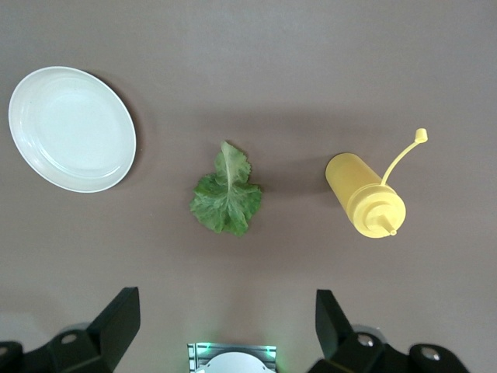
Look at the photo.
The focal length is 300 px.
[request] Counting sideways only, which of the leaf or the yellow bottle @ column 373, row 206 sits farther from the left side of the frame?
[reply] the yellow bottle
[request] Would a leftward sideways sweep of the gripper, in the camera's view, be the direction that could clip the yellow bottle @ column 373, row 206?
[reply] no
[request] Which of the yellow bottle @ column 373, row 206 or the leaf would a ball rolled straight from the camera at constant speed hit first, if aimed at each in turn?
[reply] the yellow bottle
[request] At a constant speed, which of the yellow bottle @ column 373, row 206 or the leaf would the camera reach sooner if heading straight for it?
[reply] the yellow bottle
